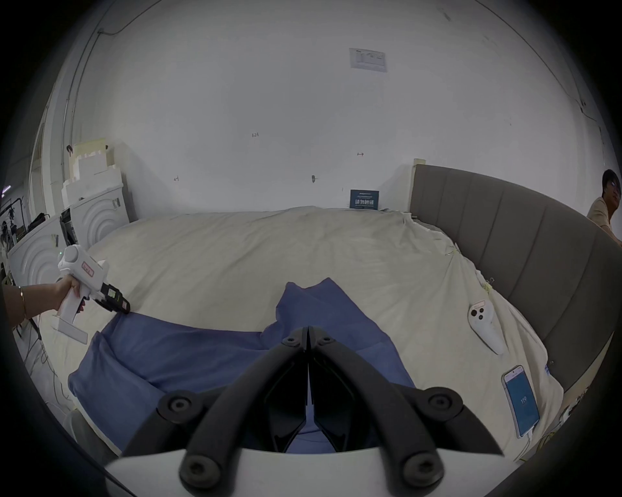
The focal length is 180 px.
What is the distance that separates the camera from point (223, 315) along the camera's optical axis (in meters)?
0.343

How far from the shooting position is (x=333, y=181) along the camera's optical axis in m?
1.030

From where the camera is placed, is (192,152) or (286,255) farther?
(192,152)

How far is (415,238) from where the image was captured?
0.627 meters

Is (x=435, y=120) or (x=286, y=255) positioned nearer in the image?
(x=286, y=255)

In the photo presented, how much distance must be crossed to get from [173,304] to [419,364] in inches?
20.78

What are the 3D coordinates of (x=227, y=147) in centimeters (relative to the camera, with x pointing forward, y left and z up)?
(94.3, 51.0, 62.5)

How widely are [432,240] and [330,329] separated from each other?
53.7cm

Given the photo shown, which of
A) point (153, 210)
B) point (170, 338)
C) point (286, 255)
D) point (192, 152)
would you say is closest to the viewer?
point (170, 338)

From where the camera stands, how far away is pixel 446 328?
282mm

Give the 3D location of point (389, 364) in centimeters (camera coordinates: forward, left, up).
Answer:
(23.6, -12.3, -18.2)

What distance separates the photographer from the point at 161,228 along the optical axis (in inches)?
32.45

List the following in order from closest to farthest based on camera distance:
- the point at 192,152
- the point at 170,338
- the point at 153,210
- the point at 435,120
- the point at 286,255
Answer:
1. the point at 170,338
2. the point at 286,255
3. the point at 435,120
4. the point at 192,152
5. the point at 153,210

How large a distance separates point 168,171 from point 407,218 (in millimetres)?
1566

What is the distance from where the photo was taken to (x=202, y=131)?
0.886m

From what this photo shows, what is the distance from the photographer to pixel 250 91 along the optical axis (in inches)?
30.72

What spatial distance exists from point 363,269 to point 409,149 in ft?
2.949

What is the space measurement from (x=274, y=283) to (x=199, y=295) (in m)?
0.193

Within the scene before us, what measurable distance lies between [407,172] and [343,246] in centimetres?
76.4

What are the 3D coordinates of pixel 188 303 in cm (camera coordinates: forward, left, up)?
(36.0, 28.9, -13.0)

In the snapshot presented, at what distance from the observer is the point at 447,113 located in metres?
0.746

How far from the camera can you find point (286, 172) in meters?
1.017

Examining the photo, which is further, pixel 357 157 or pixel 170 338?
pixel 357 157
